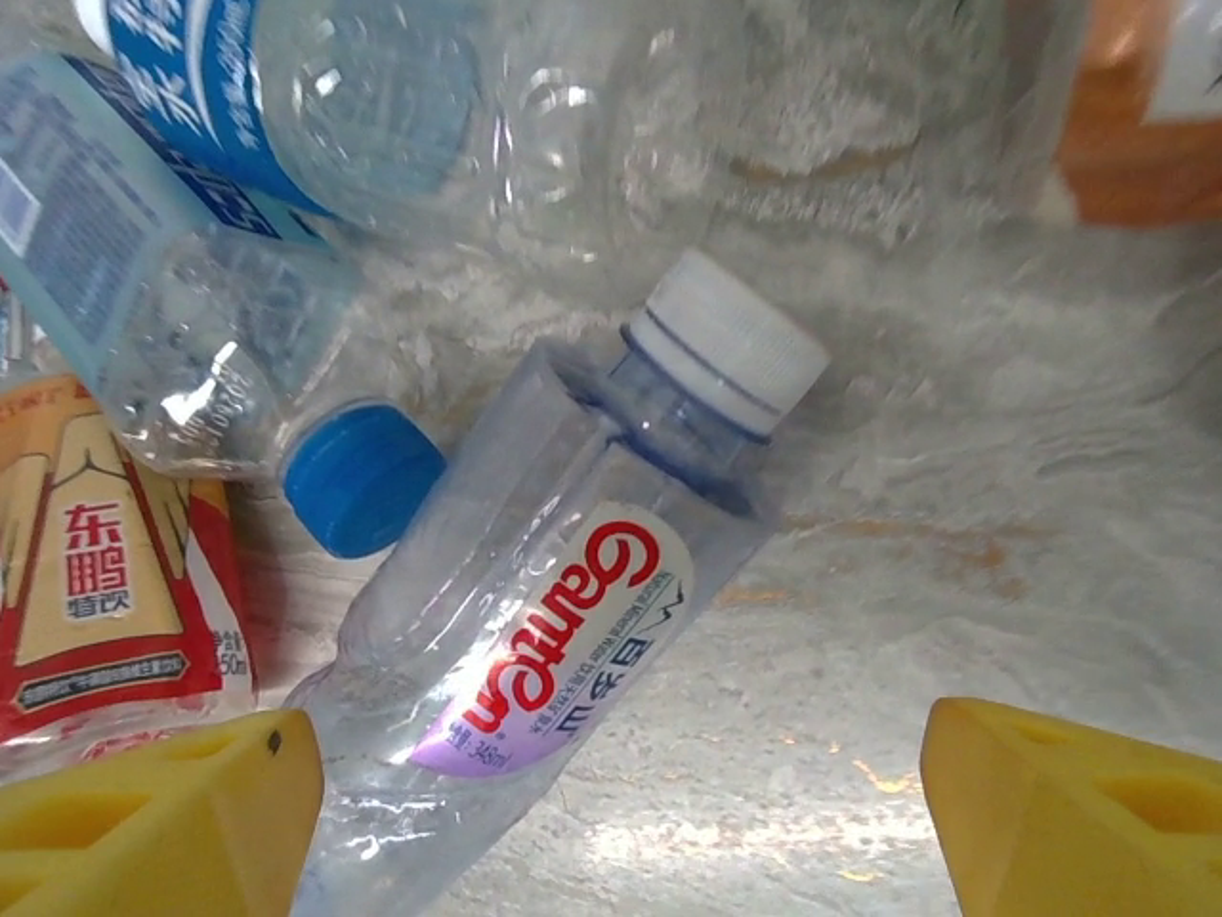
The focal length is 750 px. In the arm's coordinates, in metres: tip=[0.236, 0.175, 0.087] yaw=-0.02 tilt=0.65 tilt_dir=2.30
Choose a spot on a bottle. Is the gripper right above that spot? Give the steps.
Bottle: at (600, 505)
Where the gripper would land: (774, 630)
Gap right in the picture ≈ -0.012 m
Gap up in the picture ≈ 0.029 m
Picture right, in the arm's axes = (cos(yaw), sin(yaw)) = (cos(-0.02), sin(-0.02)) = (1.000, -0.020)
Picture up, in the arm's axes = (-sin(yaw), cos(yaw)) = (0.020, 1.000)
Move = gap right × picture right + gap up × picture up = -0.012 × (1.000, -0.020) + 0.029 × (0.020, 1.000) = (-0.011, 0.029) m
Goal = tip + move = (0.236, 0.175) + (-0.011, 0.029) = (0.225, 0.204) m
Length of the move = √((-0.011)² + 0.029²) = 0.031 m
Lined up (within 0.02 m)? 0.031 ≥ 0.02, so no
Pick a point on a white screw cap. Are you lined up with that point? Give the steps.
White screw cap: at (722, 342)
Where the gripper would land: (774, 630)
Gap right in the picture ≈ 0.005 m, ignoring height (the point only appears left of the landing spot because of the viewpoint)
Gap up in the picture ≈ 0.053 m
Picture right, in the arm's axes = (cos(yaw), sin(yaw)) = (cos(-0.02), sin(-0.02)) = (1.000, -0.020)
Picture up, in the arm's axes = (-sin(yaw), cos(yaw)) = (0.020, 1.000)
Move = gap right × picture right + gap up × picture up = 0.005 × (1.000, -0.020) + 0.053 × (0.020, 1.000) = (0.006, 0.053) m
Goal = tip + move = (0.236, 0.175) + (0.006, 0.053) = (0.242, 0.228) m
Length of the move = √(0.006² + 0.053²) = 0.053 m
Lined up (within 0.02 m)? 0.053 ≥ 0.02, so no
